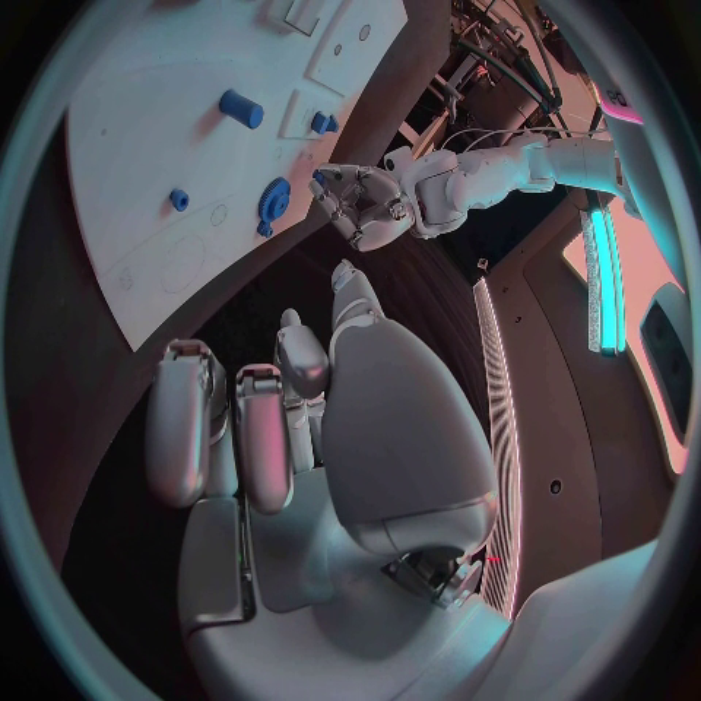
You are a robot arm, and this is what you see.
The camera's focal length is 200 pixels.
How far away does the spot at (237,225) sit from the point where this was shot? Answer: 22.8 cm
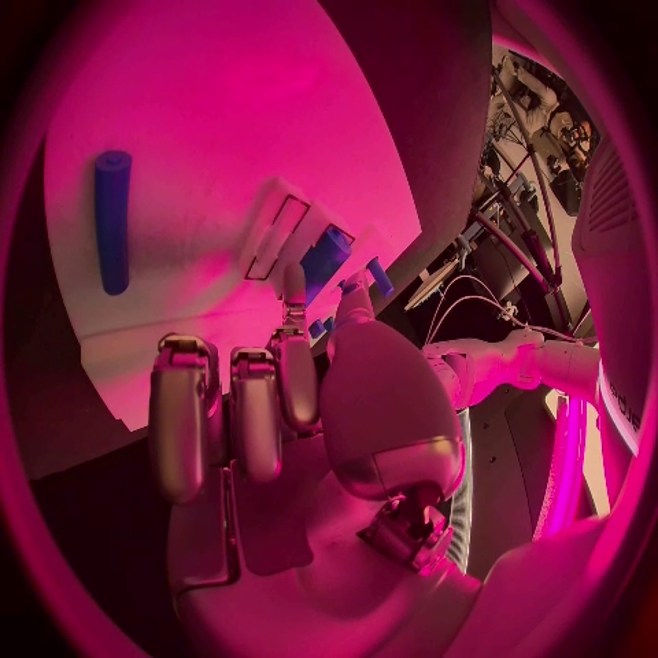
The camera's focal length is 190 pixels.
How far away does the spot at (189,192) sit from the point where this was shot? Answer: 6.4 cm
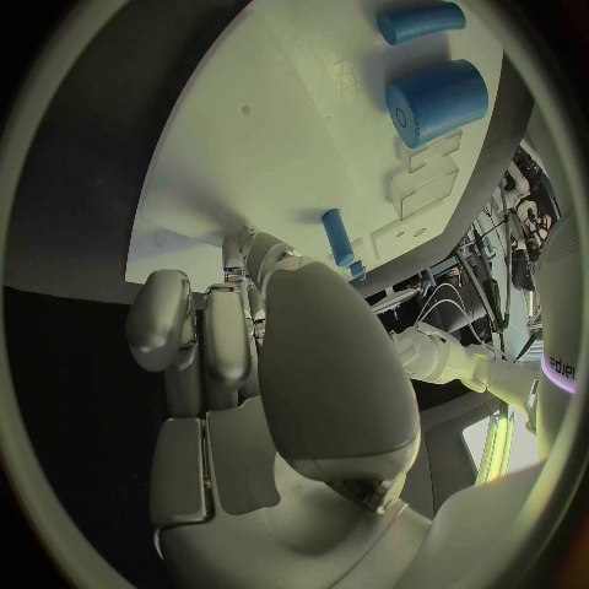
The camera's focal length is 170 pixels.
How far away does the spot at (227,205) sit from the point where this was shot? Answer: 12.0 cm
